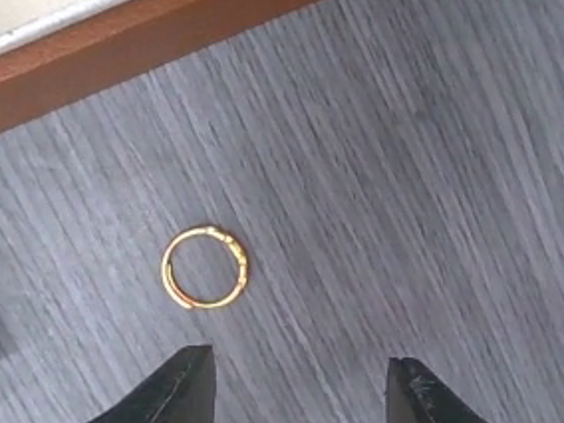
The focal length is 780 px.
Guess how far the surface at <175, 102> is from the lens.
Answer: about 191 mm
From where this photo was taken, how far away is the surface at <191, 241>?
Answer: about 194 mm
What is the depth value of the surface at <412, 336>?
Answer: about 197 mm
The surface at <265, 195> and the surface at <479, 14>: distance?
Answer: about 67 mm
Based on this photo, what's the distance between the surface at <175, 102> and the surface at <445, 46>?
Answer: about 66 mm
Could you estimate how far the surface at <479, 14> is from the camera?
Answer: about 189 mm
